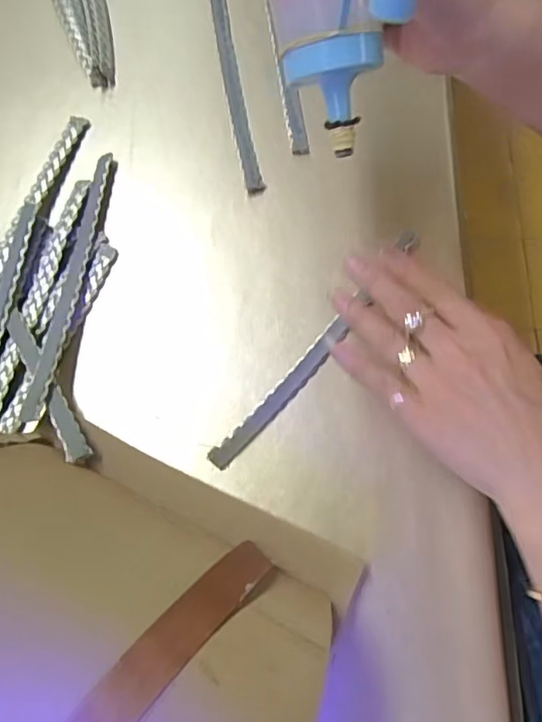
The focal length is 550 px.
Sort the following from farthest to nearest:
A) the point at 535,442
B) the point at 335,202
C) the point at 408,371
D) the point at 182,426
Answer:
1. the point at 335,202
2. the point at 182,426
3. the point at 408,371
4. the point at 535,442

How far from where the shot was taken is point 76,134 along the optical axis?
387 millimetres

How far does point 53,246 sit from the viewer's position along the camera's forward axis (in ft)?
1.184

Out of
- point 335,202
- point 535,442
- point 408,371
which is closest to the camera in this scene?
point 535,442

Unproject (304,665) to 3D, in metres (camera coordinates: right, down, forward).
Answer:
(0.014, 0.126, 0.225)

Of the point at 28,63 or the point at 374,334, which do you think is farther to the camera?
the point at 28,63

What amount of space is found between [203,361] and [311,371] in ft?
0.223

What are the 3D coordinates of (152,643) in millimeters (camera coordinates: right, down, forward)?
(-45, 108, 208)

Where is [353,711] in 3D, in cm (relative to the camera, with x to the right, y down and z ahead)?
(4.3, 18.4, 28.8)

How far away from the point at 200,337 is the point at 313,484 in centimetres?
11.5

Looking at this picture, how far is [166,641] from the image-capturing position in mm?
210

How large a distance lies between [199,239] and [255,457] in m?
0.150

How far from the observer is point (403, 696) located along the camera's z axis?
29.1 centimetres

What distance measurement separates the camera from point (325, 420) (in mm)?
332

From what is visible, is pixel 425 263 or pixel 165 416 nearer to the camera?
pixel 165 416

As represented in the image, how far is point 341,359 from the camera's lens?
29.8 cm

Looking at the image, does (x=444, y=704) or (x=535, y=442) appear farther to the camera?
(x=444, y=704)

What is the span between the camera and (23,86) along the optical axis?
0.410 meters

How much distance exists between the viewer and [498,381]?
0.267 meters

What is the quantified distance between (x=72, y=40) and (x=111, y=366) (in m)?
0.256

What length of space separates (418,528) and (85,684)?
190 mm

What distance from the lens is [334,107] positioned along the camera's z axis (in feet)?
0.832

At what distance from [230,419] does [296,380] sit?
47 millimetres
